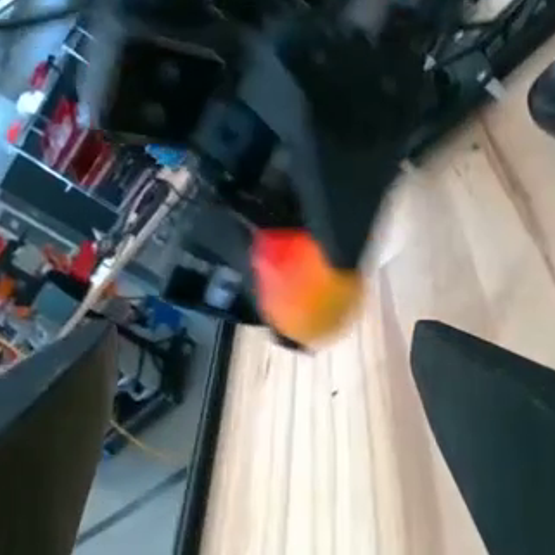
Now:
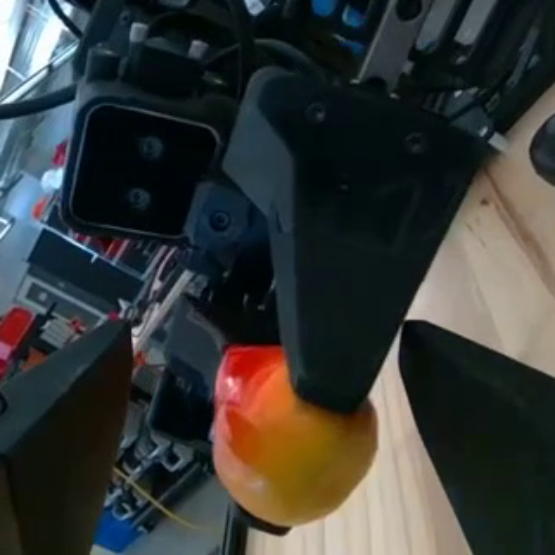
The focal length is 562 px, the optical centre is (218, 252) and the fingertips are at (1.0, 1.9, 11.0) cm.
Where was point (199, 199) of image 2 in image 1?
[212, 117]
